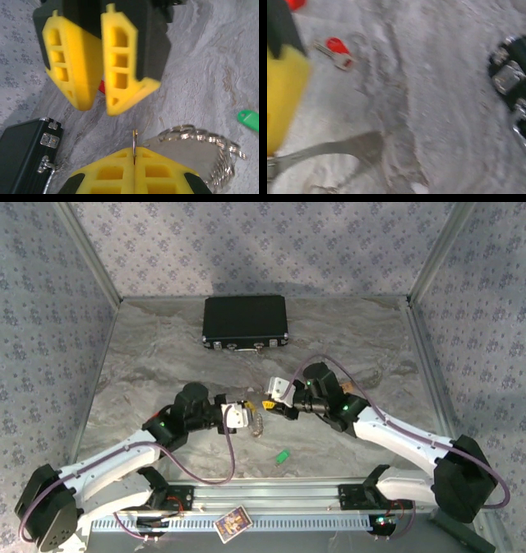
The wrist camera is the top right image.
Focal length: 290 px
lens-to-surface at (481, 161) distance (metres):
0.345
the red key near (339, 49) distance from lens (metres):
0.367
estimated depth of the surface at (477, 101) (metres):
0.403
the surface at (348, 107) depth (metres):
0.324
